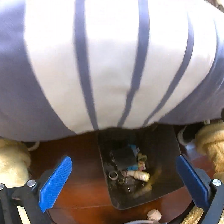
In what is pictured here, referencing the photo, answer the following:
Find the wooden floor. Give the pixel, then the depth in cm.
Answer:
[83,184], 41.3 cm

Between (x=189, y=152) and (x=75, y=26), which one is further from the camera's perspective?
(x=189, y=152)

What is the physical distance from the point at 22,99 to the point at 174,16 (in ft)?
0.578

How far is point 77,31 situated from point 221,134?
447 millimetres

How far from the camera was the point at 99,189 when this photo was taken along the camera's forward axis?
16.16 inches

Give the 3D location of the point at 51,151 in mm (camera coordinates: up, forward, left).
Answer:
(-149, 444, 239)

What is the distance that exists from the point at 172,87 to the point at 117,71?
77mm

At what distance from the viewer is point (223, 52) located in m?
0.107

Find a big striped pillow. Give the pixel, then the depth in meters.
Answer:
(116, 64), 0.111 meters

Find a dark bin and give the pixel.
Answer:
[168,152]

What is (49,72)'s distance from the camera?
103 mm

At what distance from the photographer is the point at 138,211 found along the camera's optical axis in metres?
0.375

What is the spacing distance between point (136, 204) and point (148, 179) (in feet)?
0.708

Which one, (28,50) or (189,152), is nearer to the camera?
(28,50)

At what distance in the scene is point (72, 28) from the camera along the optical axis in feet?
0.269

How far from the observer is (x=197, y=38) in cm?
9.7

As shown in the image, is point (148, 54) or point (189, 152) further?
point (189, 152)

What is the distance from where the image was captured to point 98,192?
0.404 m

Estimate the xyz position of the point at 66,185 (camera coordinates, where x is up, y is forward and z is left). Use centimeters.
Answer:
(-26.9, 40.3, 17.6)

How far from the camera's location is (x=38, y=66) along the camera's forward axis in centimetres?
9.5
